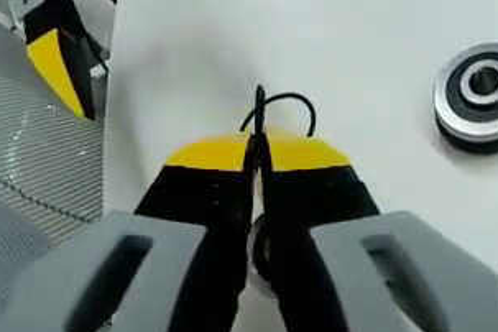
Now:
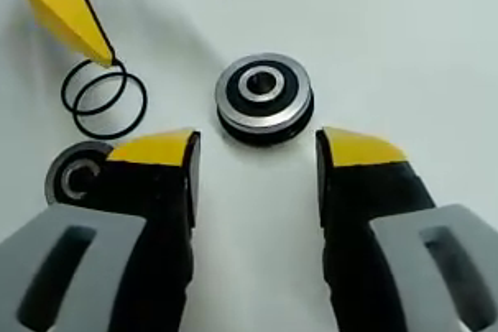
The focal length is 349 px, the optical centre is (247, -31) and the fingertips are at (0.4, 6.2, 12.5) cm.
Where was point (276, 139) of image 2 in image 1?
out of view
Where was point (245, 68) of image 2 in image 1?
[465, 64]
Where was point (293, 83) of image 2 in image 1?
out of view
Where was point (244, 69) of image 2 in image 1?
[464, 66]
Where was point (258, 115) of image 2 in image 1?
[483, 120]
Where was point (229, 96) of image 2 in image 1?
[449, 100]
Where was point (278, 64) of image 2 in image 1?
out of view
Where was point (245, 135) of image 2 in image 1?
[473, 146]
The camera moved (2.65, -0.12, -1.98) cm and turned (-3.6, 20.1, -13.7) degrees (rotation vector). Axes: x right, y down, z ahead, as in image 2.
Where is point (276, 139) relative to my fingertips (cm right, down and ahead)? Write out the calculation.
Match in image 1: out of view, so can't triangulate
Depth ~ 13.2 cm
Right of the camera ~ 1.2 cm
Down from the camera ~ 7.0 cm
Offset = (right, down, depth) - fingertips = (1.2, 7.0, 13.2) - (0.4, 6.2, 12.5) = (0.8, 0.8, 0.7) cm
Between the fingers? maybe
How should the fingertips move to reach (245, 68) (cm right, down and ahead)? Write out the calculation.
Match in image 1: (465, 64)
Lens distortion: too large to triangulate
Depth ~ 15.4 cm
Right of the camera = (x - centre x) * depth / focal length = (245 - 247) * 15.4 / 349 = -0.1 cm
Down from the camera = (y - centre y) * depth / focal length = (68 - (-31)) * 15.4 / 349 = 4.4 cm
Offset = (right, down, depth) - fingertips = (-0.1, 4.4, 15.4) - (0.4, 6.2, 12.5) = (-0.5, -1.8, 2.9) cm
Between the fingers? no
